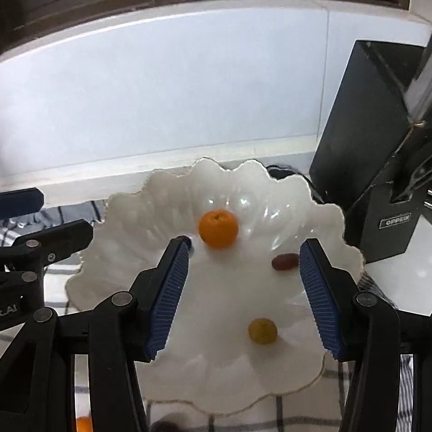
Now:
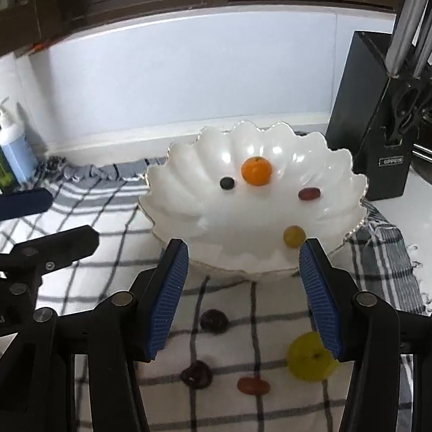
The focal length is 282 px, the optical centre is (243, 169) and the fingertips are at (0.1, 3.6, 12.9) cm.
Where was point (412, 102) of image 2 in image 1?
out of view
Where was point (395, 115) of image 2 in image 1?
[412, 174]
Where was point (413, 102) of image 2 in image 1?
out of view
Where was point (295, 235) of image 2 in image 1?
[262, 332]
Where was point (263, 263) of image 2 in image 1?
[222, 368]
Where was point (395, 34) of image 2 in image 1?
[426, 64]
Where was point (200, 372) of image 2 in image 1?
out of view
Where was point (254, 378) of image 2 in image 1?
out of view
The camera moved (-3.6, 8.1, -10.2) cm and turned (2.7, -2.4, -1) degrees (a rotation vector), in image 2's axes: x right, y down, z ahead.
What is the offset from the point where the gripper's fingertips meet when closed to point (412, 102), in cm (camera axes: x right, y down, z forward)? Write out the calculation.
Match in image 1: out of view, so can't triangulate
Estimated depth ≈ 27.6 cm
Right of the camera ≈ 19.3 cm
Down from the camera ≈ -7.6 cm
From the fingertips = (right, down, depth) - fingertips = (19.3, -7.6, 27.6) - (0.1, 3.6, 12.9) = (19.2, -11.2, 14.7) cm
Between the fingers? no
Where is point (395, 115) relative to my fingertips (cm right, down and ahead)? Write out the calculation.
Match in image 1: (412, 174)
Lens distortion: too large to triangulate
Estimated depth ≈ 29.2 cm
Right of the camera ≈ 17.8 cm
Down from the camera ≈ -6.3 cm
From the fingertips = (right, down, depth) - fingertips = (17.8, -6.3, 29.2) - (0.1, 3.6, 12.9) = (17.7, -9.9, 16.3) cm
Between the fingers? no
